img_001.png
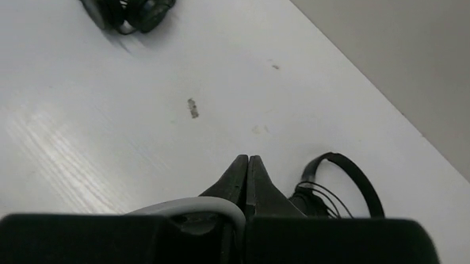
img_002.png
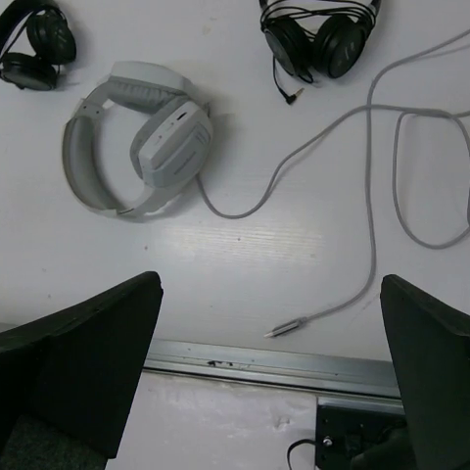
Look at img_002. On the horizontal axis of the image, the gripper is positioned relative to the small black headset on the left.
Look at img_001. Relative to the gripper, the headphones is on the left.
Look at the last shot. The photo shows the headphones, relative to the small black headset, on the left.
